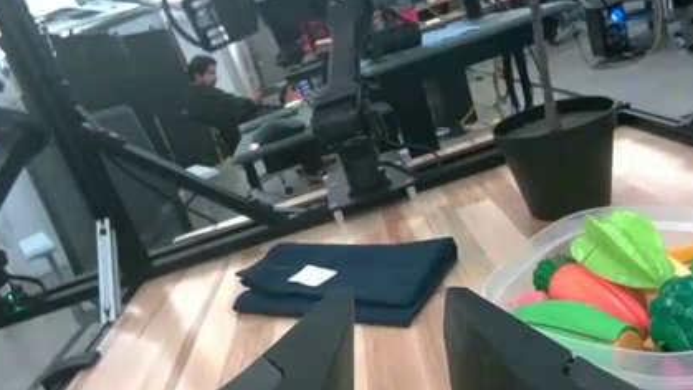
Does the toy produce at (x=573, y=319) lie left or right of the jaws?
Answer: Easy: right.
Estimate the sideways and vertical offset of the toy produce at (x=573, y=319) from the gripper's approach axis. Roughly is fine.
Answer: Go 5 in right and 4 in down.
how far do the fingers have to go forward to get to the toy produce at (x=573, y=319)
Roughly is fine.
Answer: 7 in along the approach axis.
